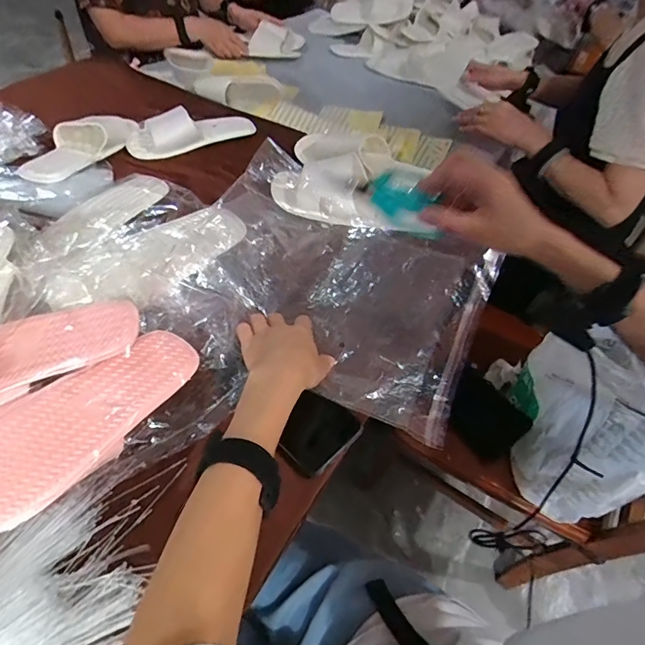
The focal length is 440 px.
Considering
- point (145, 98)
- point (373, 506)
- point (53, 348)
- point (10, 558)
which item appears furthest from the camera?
point (373, 506)

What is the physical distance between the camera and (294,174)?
0.61m

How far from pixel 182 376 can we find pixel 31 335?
15.8cm

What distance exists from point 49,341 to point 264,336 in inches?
8.58

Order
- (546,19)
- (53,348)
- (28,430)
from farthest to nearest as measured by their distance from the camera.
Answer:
(546,19) > (53,348) > (28,430)

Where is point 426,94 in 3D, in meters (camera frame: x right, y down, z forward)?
(0.282, -0.619, 1.185)

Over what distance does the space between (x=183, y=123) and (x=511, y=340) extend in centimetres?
76.9

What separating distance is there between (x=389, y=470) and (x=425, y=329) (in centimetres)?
78.9

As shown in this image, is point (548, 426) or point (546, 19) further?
point (546, 19)

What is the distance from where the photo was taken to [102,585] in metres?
0.35

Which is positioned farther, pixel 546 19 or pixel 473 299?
pixel 546 19

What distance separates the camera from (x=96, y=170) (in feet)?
2.33

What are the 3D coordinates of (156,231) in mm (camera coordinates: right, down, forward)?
(-203, -111, 535)

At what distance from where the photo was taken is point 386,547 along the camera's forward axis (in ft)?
3.75

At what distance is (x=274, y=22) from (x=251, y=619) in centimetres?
168.3

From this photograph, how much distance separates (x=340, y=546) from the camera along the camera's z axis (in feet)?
2.13

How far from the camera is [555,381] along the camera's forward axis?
0.72 metres

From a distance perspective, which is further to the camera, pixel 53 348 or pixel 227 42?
pixel 227 42

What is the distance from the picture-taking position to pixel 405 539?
112.9 cm

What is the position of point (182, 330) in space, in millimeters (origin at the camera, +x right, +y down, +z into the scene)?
(-158, 10, 491)

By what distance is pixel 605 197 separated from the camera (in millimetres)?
752

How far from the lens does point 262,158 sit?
0.58 meters

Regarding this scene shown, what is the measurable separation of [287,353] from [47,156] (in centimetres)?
59.0
